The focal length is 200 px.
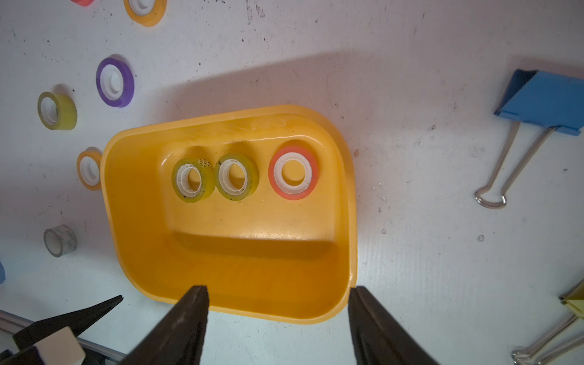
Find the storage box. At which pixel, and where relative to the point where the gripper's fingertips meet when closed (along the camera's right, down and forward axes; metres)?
[227, 278], offset (-0.063, 0.048, 0.130)

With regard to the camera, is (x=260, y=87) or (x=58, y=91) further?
(x=58, y=91)

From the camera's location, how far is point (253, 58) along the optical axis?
0.693ft

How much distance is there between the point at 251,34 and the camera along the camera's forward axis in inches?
8.19

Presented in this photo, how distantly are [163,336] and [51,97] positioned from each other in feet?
1.241

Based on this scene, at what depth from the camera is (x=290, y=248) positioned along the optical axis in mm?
232

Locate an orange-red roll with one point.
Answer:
(294, 171)

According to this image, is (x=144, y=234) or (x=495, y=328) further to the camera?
(x=144, y=234)

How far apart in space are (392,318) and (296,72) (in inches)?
7.81

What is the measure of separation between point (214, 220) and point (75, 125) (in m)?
0.250

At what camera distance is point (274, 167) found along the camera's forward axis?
8.43 inches

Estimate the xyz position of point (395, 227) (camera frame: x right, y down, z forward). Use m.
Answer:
(0.109, 0.041, 0.200)

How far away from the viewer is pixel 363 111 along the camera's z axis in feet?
0.628

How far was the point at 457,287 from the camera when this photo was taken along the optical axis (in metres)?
0.194

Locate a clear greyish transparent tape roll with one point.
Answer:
(59, 239)

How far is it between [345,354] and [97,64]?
0.457m

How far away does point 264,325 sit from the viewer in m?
0.261

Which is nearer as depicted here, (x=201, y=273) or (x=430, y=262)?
(x=430, y=262)

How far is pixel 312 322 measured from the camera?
0.543ft

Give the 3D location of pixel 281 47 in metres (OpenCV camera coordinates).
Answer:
(-0.003, -0.124, 0.202)
